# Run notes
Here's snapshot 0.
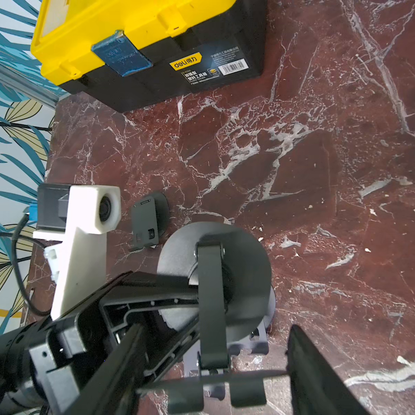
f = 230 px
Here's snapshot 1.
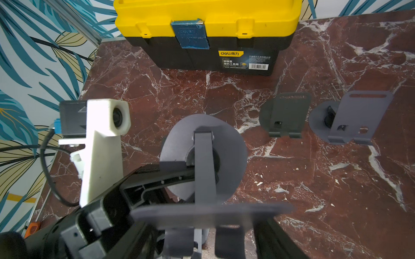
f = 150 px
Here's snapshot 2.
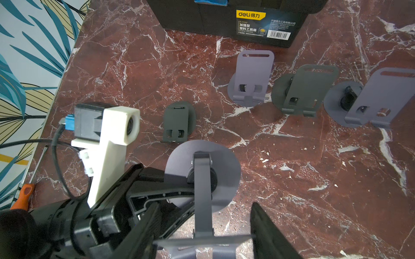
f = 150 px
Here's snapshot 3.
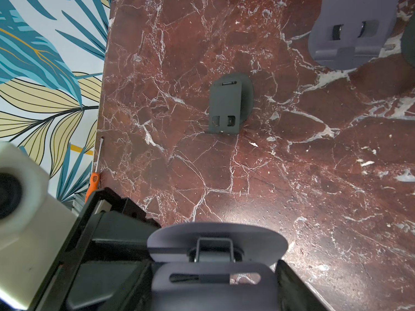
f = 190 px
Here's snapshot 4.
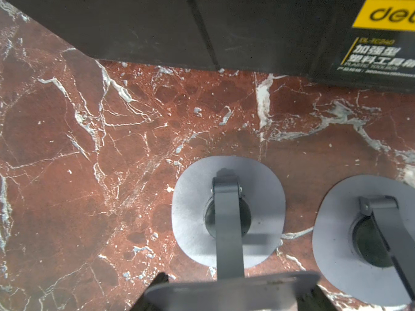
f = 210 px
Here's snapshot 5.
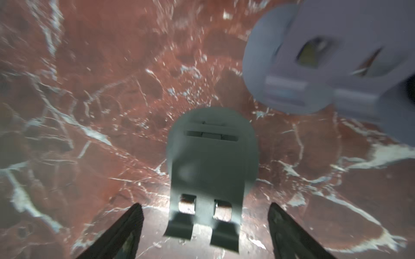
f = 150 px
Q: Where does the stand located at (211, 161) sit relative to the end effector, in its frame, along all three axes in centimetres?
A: Right 0.5 cm, then up 1.5 cm, then forward 2.8 cm.
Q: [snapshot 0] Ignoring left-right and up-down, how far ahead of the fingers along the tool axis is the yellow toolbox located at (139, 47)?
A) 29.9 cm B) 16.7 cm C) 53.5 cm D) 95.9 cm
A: A
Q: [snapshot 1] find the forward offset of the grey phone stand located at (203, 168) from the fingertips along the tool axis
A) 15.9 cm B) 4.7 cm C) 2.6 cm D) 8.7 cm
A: C
